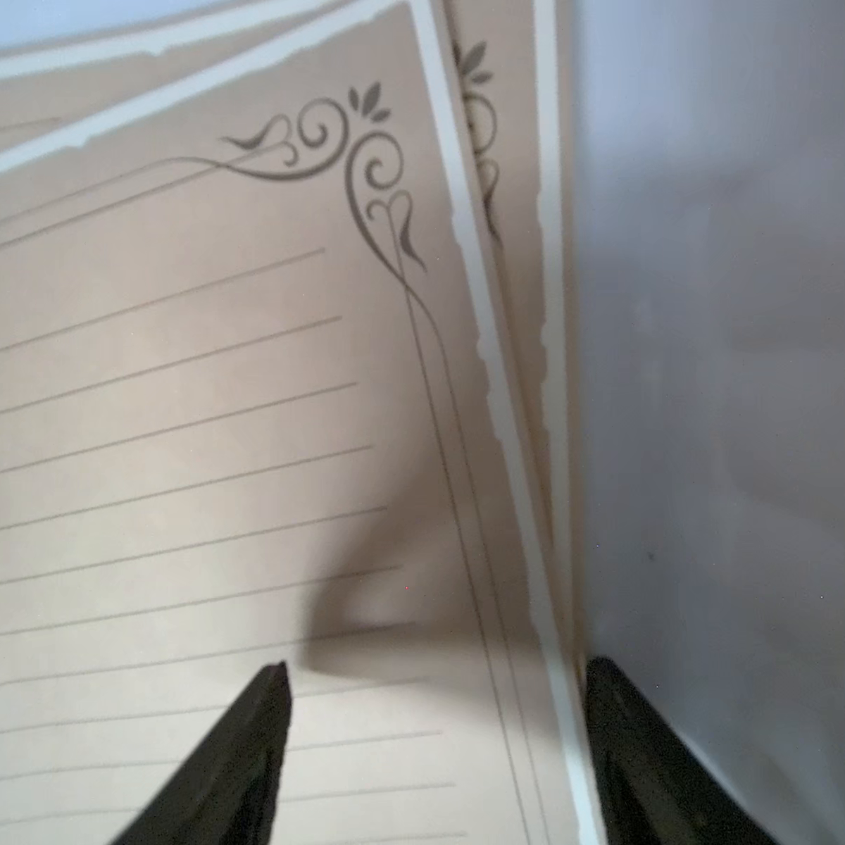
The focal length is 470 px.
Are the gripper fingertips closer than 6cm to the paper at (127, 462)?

no

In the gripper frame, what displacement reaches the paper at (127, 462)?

left: 6.4cm; up: 3.6cm; forward: 2.2cm

